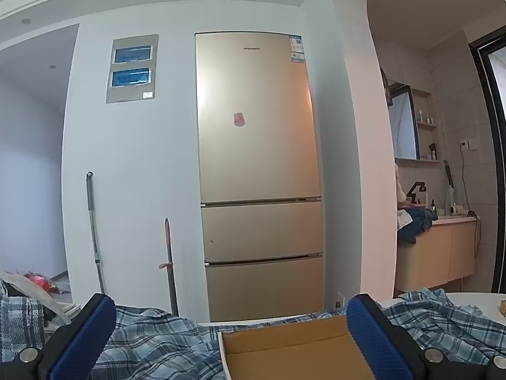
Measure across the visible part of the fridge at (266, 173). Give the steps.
True span ≈ 51.4 cm
Edges: (199, 177), (318, 171)
Span in pixels = sqrt((318 - 199)^2 + (177 - 171)^2) = 119 px
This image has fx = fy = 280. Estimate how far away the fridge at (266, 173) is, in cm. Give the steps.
Distance = focal length * true span / span in pixels = 280 * 51.4 / 119 = 120.9 cm
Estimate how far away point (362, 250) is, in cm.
128.8
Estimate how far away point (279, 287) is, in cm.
116.5
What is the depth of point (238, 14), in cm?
162.2
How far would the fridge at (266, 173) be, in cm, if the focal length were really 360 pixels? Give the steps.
Distance = focal length * true span / span in pixels = 360 * 51.4 / 119 = 155.5 cm
